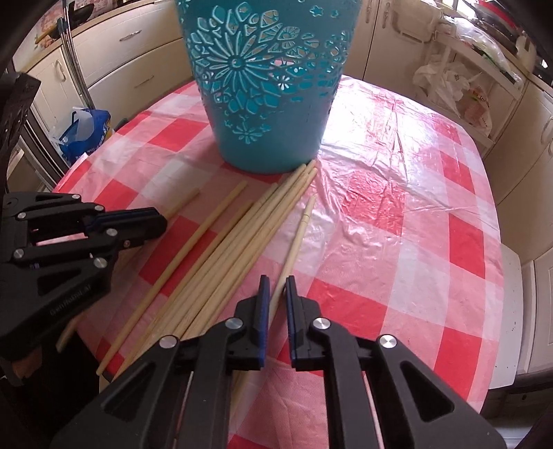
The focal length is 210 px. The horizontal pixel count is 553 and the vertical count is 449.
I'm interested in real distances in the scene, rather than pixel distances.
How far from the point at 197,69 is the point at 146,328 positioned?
0.548ft

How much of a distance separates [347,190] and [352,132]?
0.092m

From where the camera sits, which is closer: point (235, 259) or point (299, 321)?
point (299, 321)

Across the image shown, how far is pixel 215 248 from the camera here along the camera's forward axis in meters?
0.139

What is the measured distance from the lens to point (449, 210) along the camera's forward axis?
0.162 m

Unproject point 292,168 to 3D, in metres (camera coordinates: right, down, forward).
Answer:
(0.012, -0.054, 0.174)

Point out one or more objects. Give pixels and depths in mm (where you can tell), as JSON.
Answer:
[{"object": "table", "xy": [432, 207], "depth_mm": 163}, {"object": "blue bag", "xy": [86, 131]}]

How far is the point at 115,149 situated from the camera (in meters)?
0.195

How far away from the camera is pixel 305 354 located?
0.066 metres

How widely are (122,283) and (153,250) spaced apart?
0.036 meters

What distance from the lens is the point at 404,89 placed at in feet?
2.228

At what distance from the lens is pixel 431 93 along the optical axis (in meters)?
0.474

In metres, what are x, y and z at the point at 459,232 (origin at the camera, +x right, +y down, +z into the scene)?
(0.176, 0.001, 0.150)

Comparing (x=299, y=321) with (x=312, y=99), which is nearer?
(x=299, y=321)

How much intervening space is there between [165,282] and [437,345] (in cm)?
19.7

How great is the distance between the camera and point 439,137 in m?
0.225

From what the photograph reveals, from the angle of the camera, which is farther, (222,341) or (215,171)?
(215,171)

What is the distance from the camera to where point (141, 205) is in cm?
15.7
